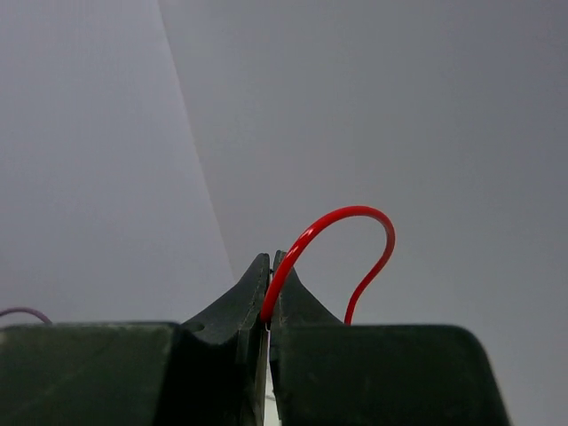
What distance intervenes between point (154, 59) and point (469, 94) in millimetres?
572

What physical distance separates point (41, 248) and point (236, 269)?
0.384 metres

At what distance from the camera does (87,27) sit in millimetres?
598

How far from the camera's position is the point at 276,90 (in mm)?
542

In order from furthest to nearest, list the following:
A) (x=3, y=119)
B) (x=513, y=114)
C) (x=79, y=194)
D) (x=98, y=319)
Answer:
1. (x=98, y=319)
2. (x=79, y=194)
3. (x=3, y=119)
4. (x=513, y=114)

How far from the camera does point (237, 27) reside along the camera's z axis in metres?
0.563

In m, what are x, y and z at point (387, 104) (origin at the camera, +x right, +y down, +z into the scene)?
(0.122, -0.134, 0.421)

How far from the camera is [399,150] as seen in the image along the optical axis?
0.421 meters

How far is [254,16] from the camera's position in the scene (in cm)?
53.1

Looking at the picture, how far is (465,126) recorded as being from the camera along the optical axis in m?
0.367

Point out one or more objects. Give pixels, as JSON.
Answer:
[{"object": "thin red wire", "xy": [355, 210]}]

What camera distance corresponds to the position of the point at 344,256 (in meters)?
0.528

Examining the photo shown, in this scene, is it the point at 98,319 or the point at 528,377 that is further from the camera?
the point at 98,319

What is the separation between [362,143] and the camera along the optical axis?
45.5cm

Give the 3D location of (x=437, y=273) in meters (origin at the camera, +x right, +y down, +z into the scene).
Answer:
(0.186, 0.071, 0.426)

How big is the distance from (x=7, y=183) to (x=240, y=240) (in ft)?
1.368

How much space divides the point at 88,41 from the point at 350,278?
598 millimetres

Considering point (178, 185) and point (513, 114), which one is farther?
point (178, 185)
